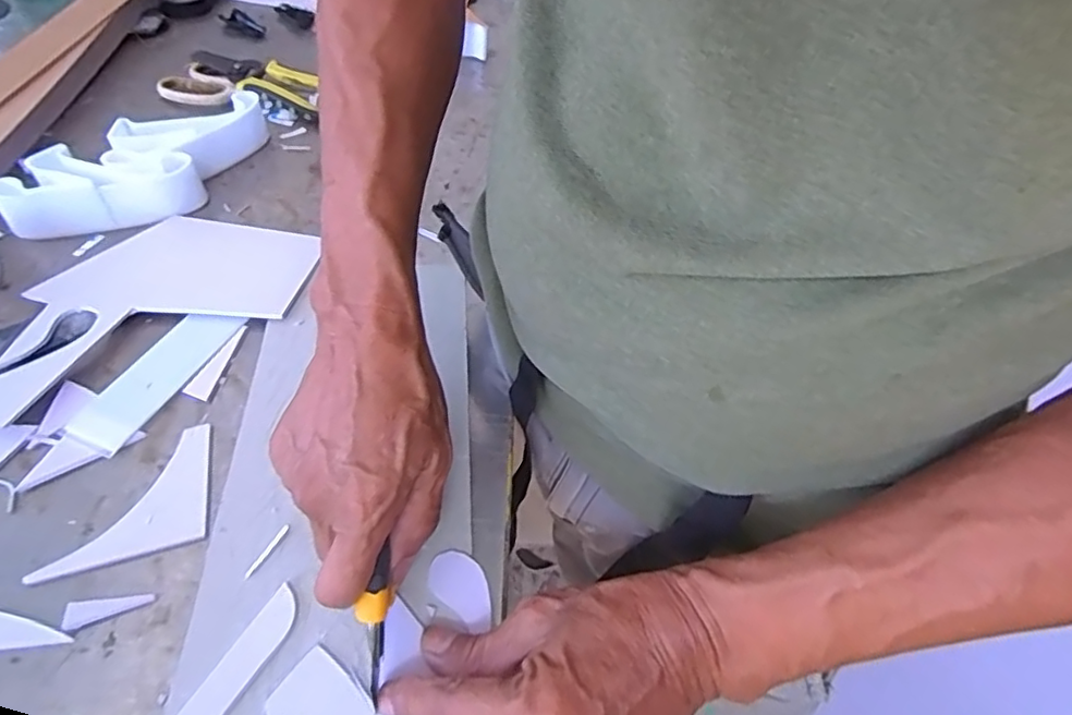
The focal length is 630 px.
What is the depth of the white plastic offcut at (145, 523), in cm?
34.7
